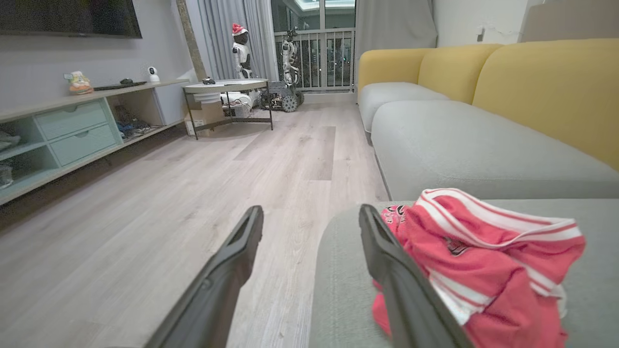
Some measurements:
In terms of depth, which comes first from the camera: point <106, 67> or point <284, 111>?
Point <106, 67>.

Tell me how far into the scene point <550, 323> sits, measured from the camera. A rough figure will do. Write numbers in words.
Twenty centimetres.

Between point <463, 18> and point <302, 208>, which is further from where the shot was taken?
Point <463, 18>.

